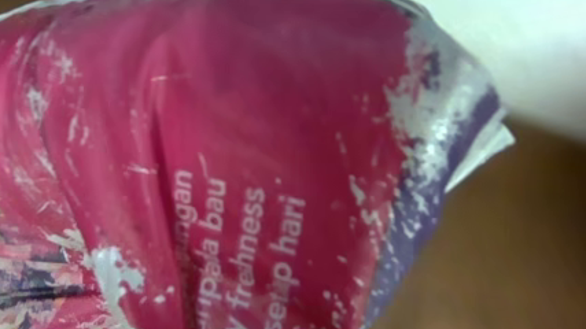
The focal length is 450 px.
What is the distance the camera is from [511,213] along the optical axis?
0.876 metres

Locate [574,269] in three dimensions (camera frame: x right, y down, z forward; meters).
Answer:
(0.530, 0.198, 0.925)

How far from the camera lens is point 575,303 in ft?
2.944

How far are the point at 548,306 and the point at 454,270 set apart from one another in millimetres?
224

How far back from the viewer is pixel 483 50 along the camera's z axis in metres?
0.742

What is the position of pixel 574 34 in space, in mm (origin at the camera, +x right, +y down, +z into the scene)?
(416, -195, 702)

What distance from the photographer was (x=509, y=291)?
81.8 cm

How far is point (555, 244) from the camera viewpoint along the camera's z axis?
0.918 m

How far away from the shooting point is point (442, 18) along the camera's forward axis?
26.13 inches

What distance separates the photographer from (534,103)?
920 mm

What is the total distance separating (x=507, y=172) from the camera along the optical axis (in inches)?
35.65

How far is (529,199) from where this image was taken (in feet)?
3.007

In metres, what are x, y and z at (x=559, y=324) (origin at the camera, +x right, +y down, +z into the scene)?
(0.463, 0.279, 0.857)

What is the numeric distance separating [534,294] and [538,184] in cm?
22.1

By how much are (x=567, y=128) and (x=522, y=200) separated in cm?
25.3
